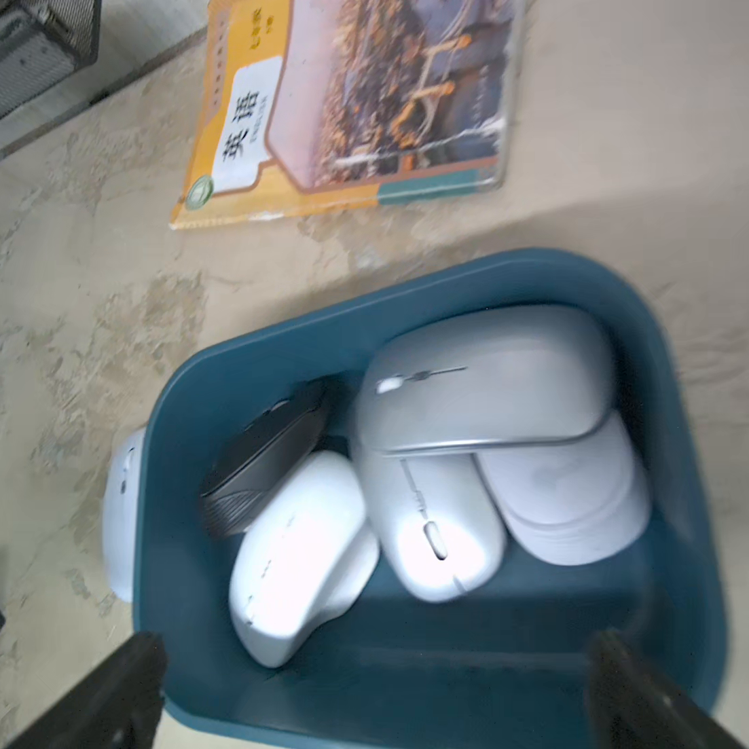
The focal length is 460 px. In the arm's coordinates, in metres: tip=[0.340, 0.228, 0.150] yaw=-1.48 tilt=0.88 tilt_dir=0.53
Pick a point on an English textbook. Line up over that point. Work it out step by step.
English textbook: at (350, 106)
Spot straight below the gripper: (512, 607)
Gap right in the picture ≈ -0.076 m
Gap up in the picture ≈ 0.282 m
Picture right, in the arm's axes = (cos(yaw), sin(yaw)) = (cos(-1.48), sin(-1.48)) = (0.091, -0.996)
Picture up, in the arm's axes = (-sin(yaw), cos(yaw)) = (0.996, 0.091)
Move = gap right × picture right + gap up × picture up = -0.076 × (0.091, -0.996) + 0.282 × (0.996, 0.091) = (0.274, 0.101) m
New position = tip + move = (0.340, 0.228) + (0.274, 0.101) = (0.614, 0.329) m
Length of the move = √(0.274² + 0.101²) = 0.292 m
Lined up already (within 0.02 m)? 0.292 ≥ 0.02, so no
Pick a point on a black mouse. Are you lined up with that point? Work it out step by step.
Black mouse: at (268, 460)
Spot straight below the gripper: (512, 607)
Gap right in the picture ≈ -0.108 m
Gap up in the picture ≈ 0.064 m
Picture right, in the arm's axes = (cos(yaw), sin(yaw)) = (cos(-1.48), sin(-1.48)) = (0.091, -0.996)
Picture up, in the arm's axes = (-sin(yaw), cos(yaw)) = (0.996, 0.091)
Move = gap right × picture right + gap up × picture up = -0.108 × (0.091, -0.996) + 0.064 × (0.996, 0.091) = (0.054, 0.113) m
New position = tip + move = (0.340, 0.228) + (0.054, 0.113) = (0.394, 0.341) m
Length of the move = √(0.054² + 0.113²) = 0.125 m
Lined up (within 0.02 m)? 0.125 ≥ 0.02, so no
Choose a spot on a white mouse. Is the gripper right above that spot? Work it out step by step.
White mouse: at (119, 514)
Spot straight below the gripper: (512, 607)
Gap right in the picture ≈ -0.254 m
Gap up in the picture ≈ 0.045 m
Picture right, in the arm's axes = (cos(yaw), sin(yaw)) = (cos(-1.48), sin(-1.48)) = (0.091, -0.996)
Picture up, in the arm's axes = (-sin(yaw), cos(yaw)) = (0.996, 0.091)
Move = gap right × picture right + gap up × picture up = -0.254 × (0.091, -0.996) + 0.045 × (0.996, 0.091) = (0.022, 0.257) m
New position = tip + move = (0.340, 0.228) + (0.022, 0.257) = (0.362, 0.485) m
Length of the move = √(0.022² + 0.257²) = 0.258 m
Lined up (within 0.02 m)? 0.258 ≥ 0.02, so no
